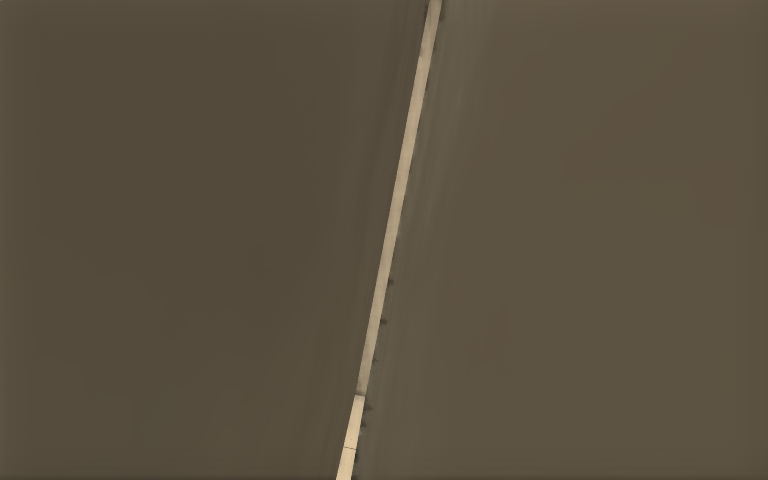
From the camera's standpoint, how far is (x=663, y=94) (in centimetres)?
3.4

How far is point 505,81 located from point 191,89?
0.280 feet

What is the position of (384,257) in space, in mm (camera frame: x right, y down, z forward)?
(3, 111, 2047)

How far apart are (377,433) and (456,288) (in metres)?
0.32

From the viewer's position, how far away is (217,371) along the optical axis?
9.9 cm

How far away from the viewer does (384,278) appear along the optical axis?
206.8 cm

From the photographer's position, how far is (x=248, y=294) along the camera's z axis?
111 millimetres

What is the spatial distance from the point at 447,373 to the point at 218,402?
74 mm

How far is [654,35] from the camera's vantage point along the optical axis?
37mm

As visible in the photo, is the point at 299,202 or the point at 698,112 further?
the point at 299,202

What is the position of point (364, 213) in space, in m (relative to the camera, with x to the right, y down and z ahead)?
(-0.028, -0.038, 0.458)

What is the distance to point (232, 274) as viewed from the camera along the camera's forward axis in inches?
3.82

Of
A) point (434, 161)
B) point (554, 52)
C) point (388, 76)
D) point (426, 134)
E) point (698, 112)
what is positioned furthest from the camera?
point (426, 134)

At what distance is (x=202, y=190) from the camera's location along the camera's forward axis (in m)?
0.07

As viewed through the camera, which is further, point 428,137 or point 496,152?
point 428,137

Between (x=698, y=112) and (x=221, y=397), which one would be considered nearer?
(x=698, y=112)

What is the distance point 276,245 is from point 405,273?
289 millimetres

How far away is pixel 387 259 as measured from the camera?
2.05 meters

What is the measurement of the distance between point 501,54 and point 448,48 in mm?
356

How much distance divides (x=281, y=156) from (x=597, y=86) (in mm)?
98

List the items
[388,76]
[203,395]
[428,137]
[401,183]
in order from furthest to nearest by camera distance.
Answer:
1. [401,183]
2. [428,137]
3. [388,76]
4. [203,395]

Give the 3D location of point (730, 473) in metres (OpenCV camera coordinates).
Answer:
(0.023, 0.016, 0.022)

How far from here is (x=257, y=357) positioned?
13.3 centimetres
